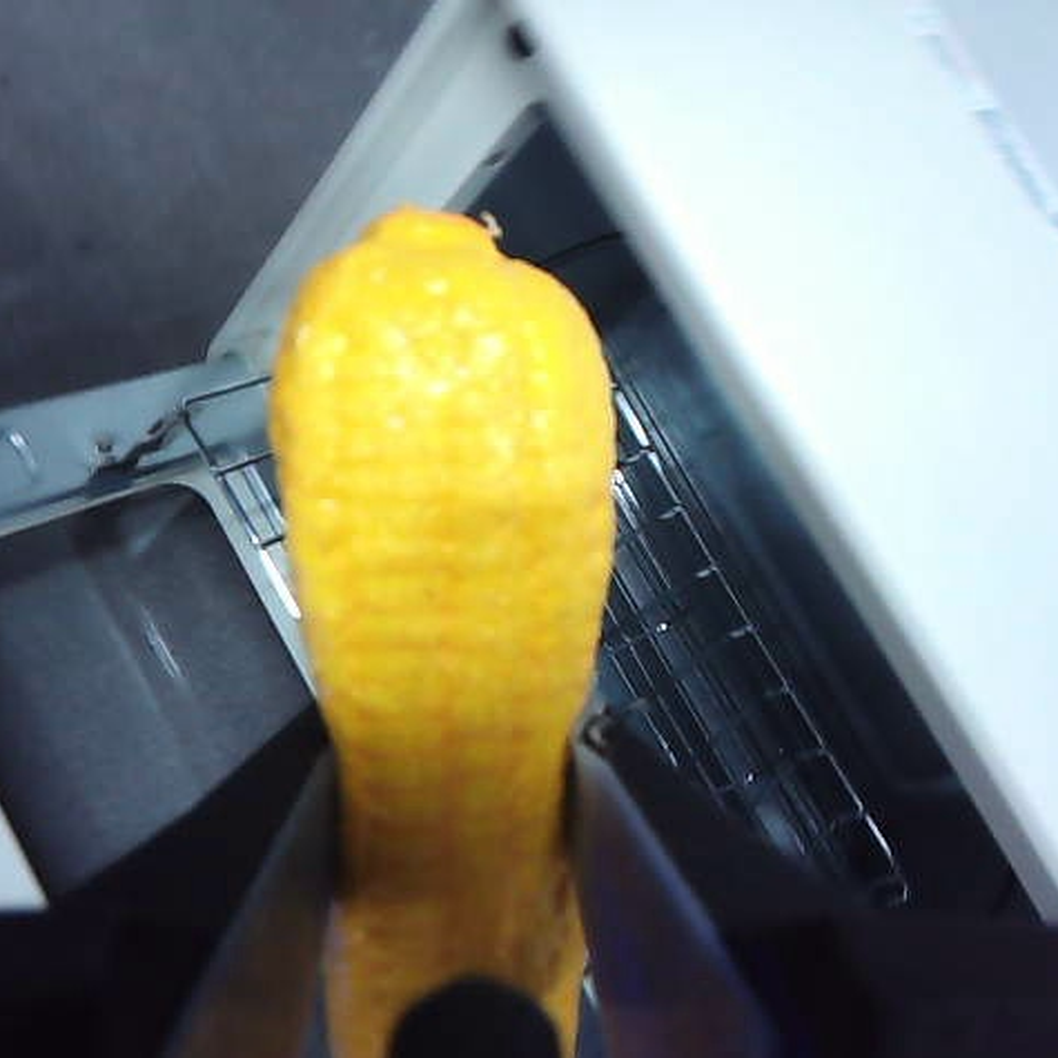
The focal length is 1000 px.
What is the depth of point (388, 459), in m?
0.097
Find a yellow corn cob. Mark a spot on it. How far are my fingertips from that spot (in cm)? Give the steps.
Where the fingertips would meet: pixel (457, 725), depth ≈ 13.4 cm
Yellow corn cob: pixel (444, 417), depth ≈ 9.6 cm
Ahead = object depth − fingertip depth = 9.6 − 13.4 = -3.8 cm
Right of the fingertips ≈ -0.1 cm
Down from the fingertips ≈ -3.7 cm
Distance = √(ahead² + right² + down²) = √((-3.8)² + (-0.1)² + (-3.7)²) = 5.3 cm
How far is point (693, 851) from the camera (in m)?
0.091
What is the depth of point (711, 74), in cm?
23.5
